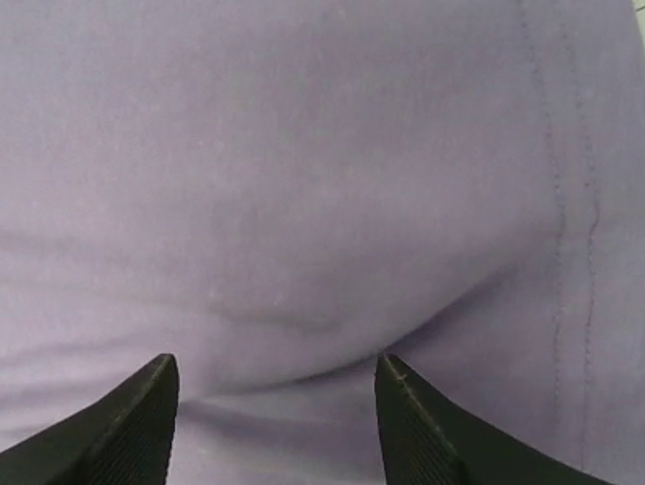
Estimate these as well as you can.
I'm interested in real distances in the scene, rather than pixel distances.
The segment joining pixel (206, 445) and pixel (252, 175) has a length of 0.08 m.
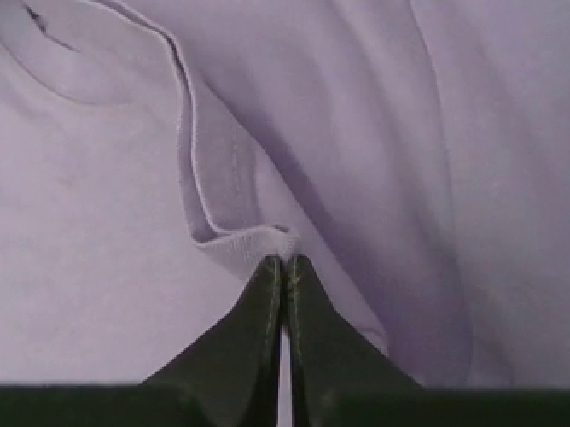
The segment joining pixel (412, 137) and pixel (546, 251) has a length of 0.05 m.
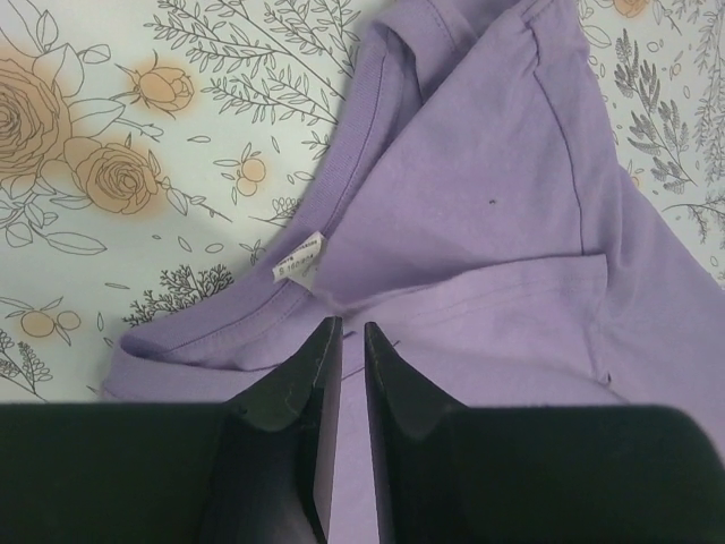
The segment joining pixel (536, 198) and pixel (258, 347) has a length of 0.16 m.
